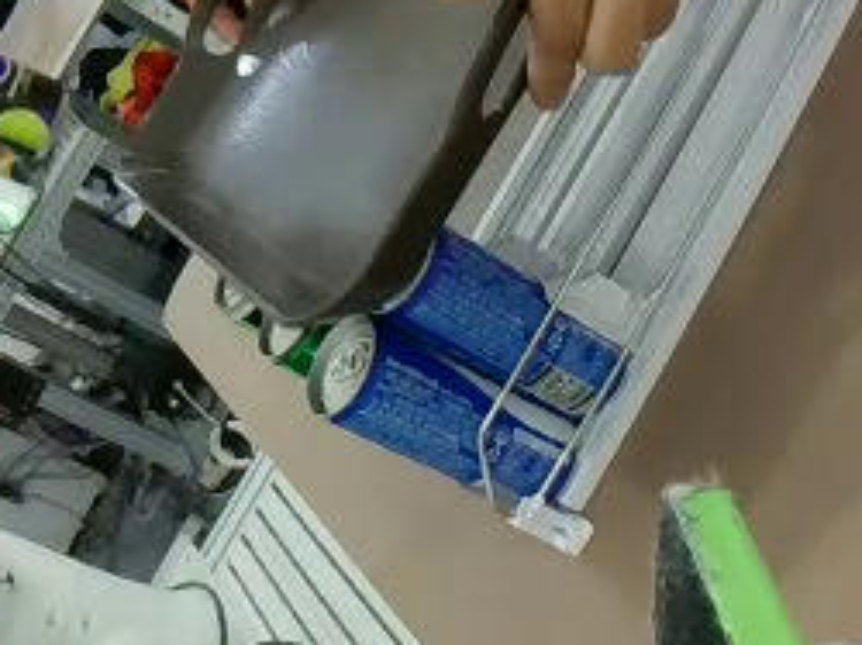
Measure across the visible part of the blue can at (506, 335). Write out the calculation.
Actual size ≈ 5.0 cm
Endpoints: (483, 374), (538, 282)
Size in pixels = √((538 − 483)² + (374 − 282)²) = 107 px
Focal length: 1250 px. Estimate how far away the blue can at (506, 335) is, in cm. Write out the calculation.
Depth = focal length × actual size ÷ size in pixels = 1250 × 5.0 ÷ 107 = 58.4 cm
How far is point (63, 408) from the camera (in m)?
2.805
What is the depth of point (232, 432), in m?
2.874
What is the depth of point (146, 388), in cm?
311.6
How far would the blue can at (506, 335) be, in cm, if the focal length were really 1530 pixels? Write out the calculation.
Depth = focal length × actual size ÷ size in pixels = 1530 × 5.0 ÷ 107 = 71.5 cm
